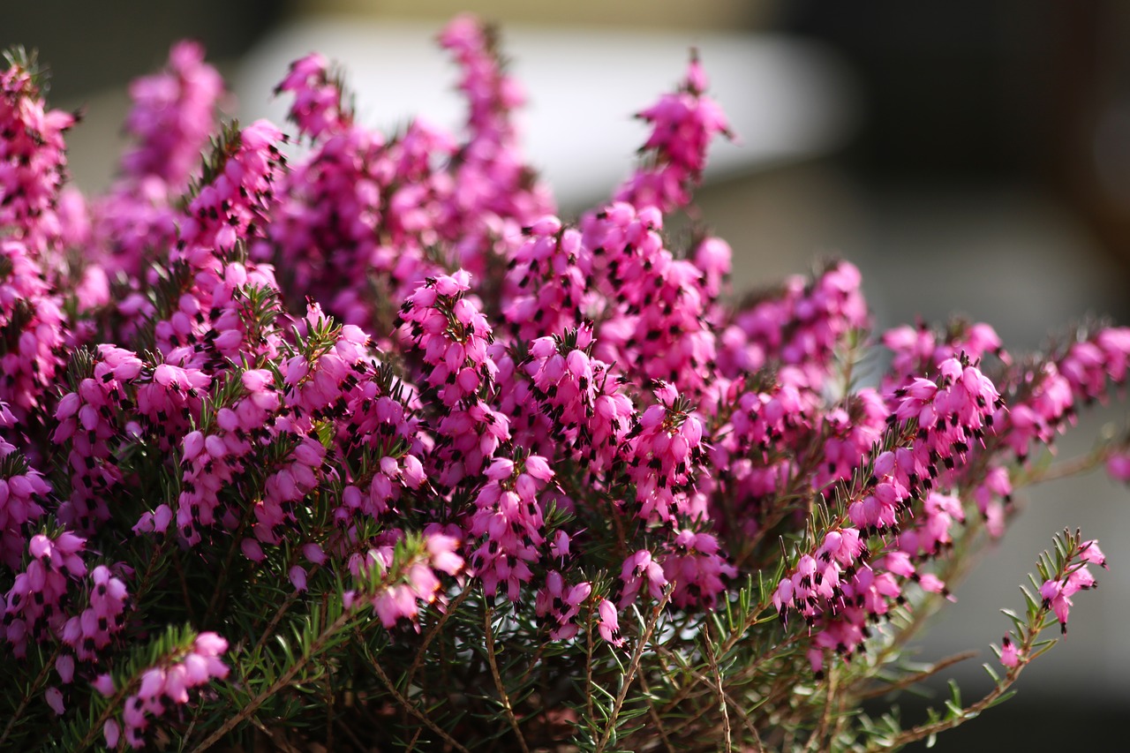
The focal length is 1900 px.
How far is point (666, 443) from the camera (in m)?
0.394
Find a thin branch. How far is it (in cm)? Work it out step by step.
Location: (277, 683)
Endpoints: (193, 752), (354, 612)
Size in pixels = √((354 - 193)² + (752 - 612)²) = 213 px
Physical size ≈ 4.2 cm
Depth = focal length × physical size / size in pixels = 1900 × 4.2 / 213 = 37.5 cm
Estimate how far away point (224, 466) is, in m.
0.379
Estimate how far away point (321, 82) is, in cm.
50.0
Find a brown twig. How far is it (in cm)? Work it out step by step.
Location: (916, 675)
Endpoints: (860, 699), (975, 651)
Size in pixels = √((975 - 860)² + (699 - 651)²) = 125 px
Physical size ≈ 3.0 cm
Depth = focal length × physical size / size in pixels = 1900 × 3.0 / 125 = 45.6 cm
